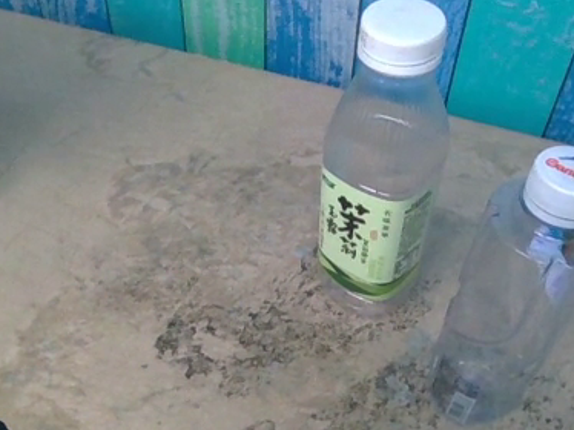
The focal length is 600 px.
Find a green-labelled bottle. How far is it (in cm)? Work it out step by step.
Position in the image: (381, 188)
Edges: (325, 133), (444, 163)
Apparent size = √((444 - 325)² + (163 - 133)²) = 123 px
Physical size ≈ 6.6 cm
Depth = focal length × physical size / apparent size = 600 × 6.6 / 123 = 32.2 cm
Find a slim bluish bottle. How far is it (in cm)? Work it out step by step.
Position in the image: (516, 297)
Edges: (470, 252), (570, 316)
Apparent size = √((570 - 470)² + (316 - 252)²) = 119 px
Physical size ≈ 5.3 cm
Depth = focal length × physical size / apparent size = 600 × 5.3 / 119 = 26.7 cm
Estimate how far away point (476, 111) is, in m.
0.573
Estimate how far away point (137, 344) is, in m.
0.395
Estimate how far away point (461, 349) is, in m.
0.311
